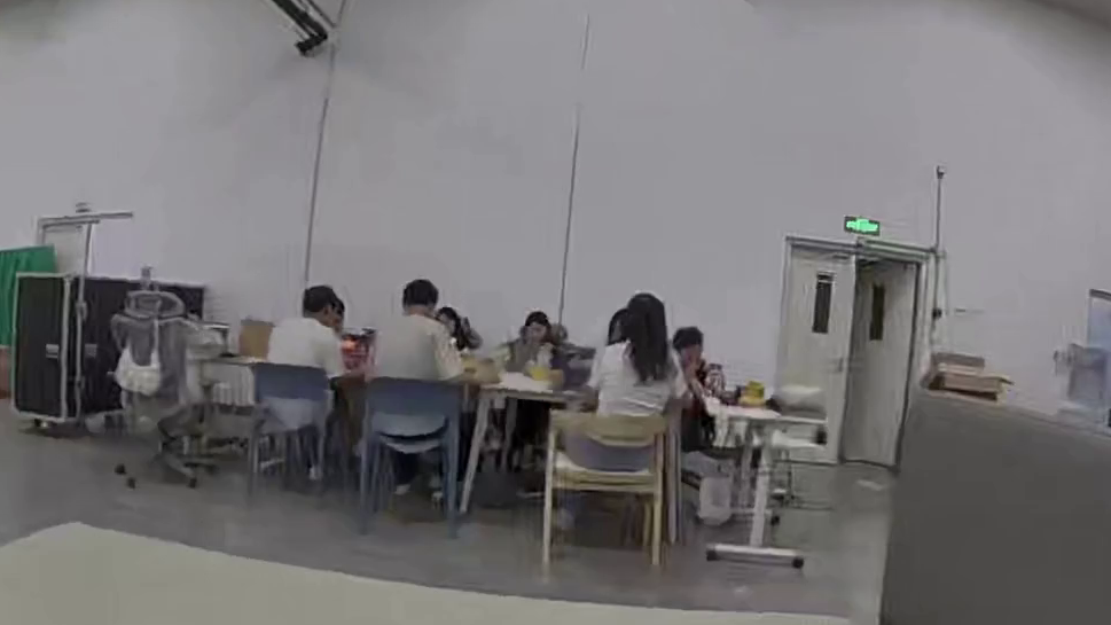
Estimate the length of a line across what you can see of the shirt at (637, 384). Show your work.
Actual span: about 38.9 cm
Opposite edges: (591, 373), (675, 393)
Span in the image = sqrt((675 - 591)^2 + (393 - 373)^2) = 86 px
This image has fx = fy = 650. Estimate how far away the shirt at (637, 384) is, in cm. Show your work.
Depth = focal length * actual span / span in the image = 650 * 38.9 / 86 = 294.0 cm
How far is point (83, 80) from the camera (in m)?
5.62
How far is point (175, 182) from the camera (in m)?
5.82
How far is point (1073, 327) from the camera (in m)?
6.12
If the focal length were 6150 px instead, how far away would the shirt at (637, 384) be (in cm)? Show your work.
Depth = focal length * actual span / span in the image = 6150 * 38.9 / 86 = 2781.8 cm
